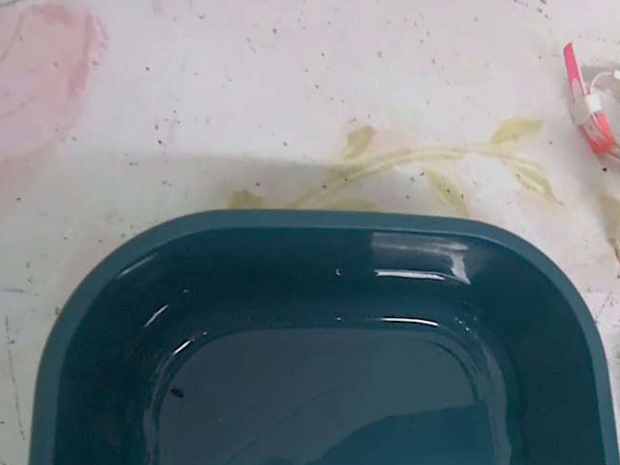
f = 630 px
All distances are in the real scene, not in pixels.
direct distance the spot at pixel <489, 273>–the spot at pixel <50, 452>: 139 millimeters.
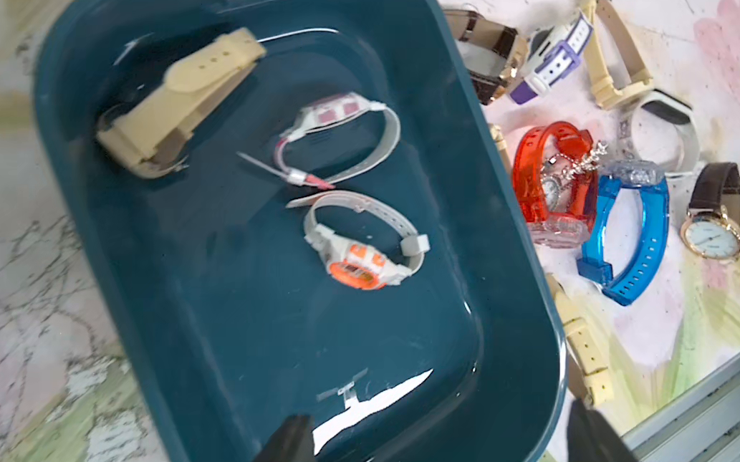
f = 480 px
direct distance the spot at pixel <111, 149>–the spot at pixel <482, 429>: 210 millimeters.
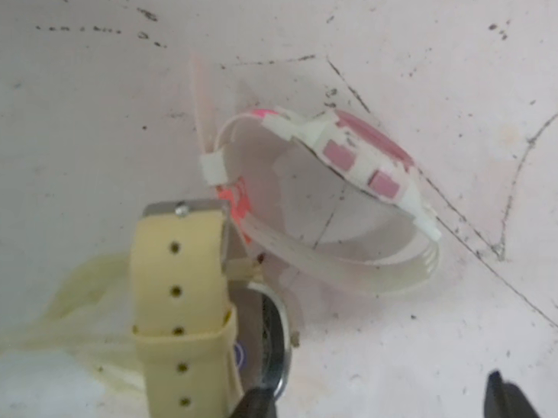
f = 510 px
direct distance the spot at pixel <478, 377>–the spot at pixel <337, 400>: 42 millimeters.
